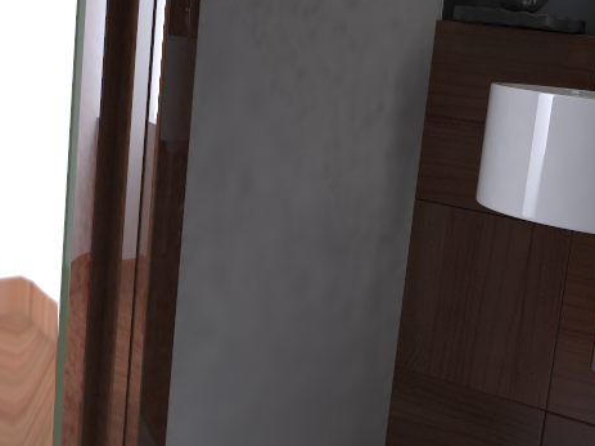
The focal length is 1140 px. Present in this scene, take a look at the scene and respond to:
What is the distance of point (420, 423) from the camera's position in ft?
6.83

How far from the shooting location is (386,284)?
203 cm

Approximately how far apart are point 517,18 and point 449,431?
747mm

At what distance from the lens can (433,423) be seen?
206cm

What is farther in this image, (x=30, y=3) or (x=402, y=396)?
(x=402, y=396)

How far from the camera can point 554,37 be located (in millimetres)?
1869

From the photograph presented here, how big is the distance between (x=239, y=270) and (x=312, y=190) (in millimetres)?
197

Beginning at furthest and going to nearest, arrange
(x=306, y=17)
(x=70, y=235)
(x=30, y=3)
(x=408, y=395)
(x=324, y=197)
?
(x=408, y=395)
(x=324, y=197)
(x=306, y=17)
(x=70, y=235)
(x=30, y=3)

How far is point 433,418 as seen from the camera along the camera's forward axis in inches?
81.2

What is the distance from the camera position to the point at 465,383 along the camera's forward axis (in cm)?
202

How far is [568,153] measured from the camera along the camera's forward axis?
1.43m

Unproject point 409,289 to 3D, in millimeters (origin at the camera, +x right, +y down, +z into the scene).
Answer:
(205, 122, 2076)

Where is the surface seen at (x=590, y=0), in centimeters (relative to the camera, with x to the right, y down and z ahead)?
(50, -38, 195)

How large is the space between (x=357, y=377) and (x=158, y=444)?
500 mm

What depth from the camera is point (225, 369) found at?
1711mm

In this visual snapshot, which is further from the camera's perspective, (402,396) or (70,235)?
(402,396)

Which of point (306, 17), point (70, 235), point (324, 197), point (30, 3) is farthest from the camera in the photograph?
point (324, 197)

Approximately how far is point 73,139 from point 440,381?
1.71 metres

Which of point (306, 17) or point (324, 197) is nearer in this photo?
point (306, 17)

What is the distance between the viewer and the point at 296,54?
1.71 meters

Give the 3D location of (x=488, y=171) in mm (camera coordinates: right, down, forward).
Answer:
(263, -71, 1556)

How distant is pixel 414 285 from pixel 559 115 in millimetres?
695

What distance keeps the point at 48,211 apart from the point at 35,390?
2.5 inches
